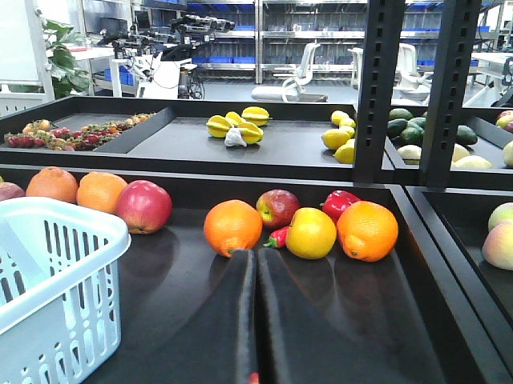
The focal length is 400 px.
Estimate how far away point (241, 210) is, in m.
0.621
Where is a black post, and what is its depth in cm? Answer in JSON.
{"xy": [385, 14], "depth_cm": 66.6}
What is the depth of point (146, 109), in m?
1.596
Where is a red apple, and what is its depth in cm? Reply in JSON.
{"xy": [145, 206], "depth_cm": 67.2}
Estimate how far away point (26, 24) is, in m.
1.427
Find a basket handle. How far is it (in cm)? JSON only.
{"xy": [30, 271], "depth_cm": 50.2}
